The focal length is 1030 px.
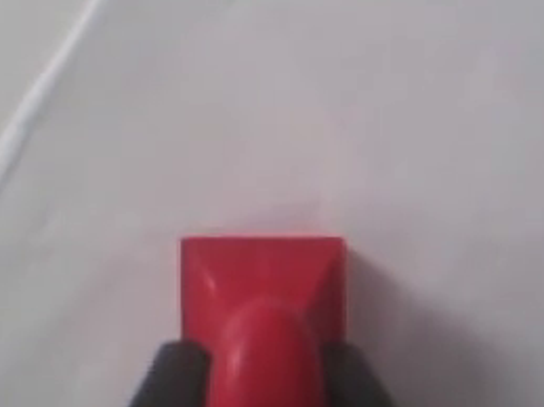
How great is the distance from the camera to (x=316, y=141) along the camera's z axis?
140 millimetres

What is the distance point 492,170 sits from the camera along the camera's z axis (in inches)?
5.50

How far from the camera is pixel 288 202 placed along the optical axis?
140mm

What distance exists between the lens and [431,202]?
0.140 meters

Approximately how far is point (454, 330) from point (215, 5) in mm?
54

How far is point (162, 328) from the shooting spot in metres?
0.138

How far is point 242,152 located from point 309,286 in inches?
1.17

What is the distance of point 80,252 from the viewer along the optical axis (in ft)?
0.453

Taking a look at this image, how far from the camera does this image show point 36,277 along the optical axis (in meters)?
0.138

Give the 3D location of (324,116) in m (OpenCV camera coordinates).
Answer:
(0.007, -0.012, 0.140)

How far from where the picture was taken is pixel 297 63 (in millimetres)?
140

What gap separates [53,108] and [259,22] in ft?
0.099

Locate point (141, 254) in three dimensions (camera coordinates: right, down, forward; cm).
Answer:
(-1.7, 0.7, 13.8)

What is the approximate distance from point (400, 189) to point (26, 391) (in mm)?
57

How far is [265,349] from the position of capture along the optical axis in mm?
101

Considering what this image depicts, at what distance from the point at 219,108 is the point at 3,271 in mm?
36

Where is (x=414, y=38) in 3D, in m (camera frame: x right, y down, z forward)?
(0.019, -0.022, 0.140)

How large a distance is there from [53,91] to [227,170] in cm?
2.6
